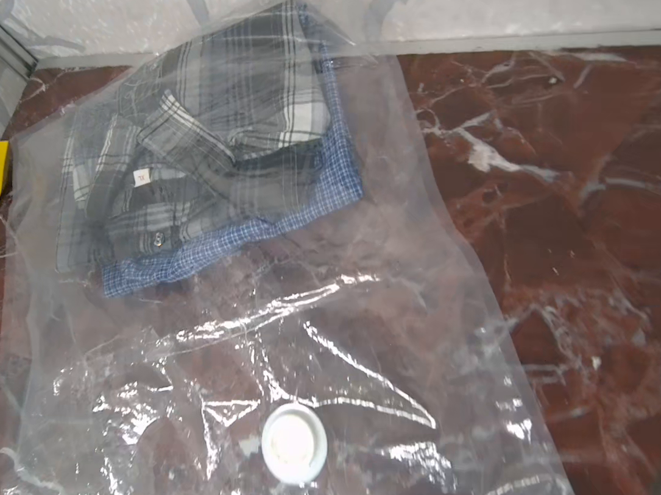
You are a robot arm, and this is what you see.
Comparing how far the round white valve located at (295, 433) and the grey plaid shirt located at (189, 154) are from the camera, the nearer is the round white valve.
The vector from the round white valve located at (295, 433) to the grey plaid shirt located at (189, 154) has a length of 268 millimeters.
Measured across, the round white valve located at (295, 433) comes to 52 millimeters.
